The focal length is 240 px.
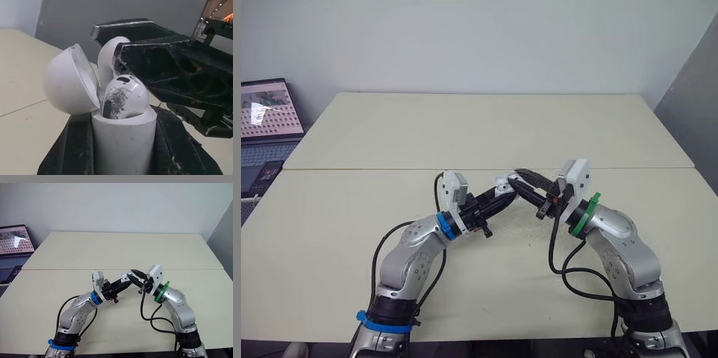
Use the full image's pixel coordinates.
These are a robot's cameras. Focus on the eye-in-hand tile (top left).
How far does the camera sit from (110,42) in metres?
0.091

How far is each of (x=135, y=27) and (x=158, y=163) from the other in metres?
0.061

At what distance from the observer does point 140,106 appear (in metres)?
0.073

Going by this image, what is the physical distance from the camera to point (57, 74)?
72mm

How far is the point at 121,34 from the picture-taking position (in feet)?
0.343

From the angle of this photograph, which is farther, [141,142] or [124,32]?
[124,32]

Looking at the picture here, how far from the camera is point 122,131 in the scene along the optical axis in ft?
0.219

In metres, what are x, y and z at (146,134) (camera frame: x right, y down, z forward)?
(0.009, 0.013, 0.069)

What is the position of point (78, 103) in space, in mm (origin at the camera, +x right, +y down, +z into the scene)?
(-12, 5, 73)

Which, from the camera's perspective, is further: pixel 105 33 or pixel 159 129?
pixel 105 33

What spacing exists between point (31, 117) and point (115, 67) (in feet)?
0.937

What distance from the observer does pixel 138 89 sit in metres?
0.074

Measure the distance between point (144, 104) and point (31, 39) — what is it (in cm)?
74.4

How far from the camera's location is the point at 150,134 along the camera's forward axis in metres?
0.070

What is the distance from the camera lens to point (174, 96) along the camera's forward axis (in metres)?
0.105

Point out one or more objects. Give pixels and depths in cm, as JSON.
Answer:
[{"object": "earbud case", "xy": [123, 152], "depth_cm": 6.8}, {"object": "lid", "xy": [69, 79], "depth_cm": 7.1}]
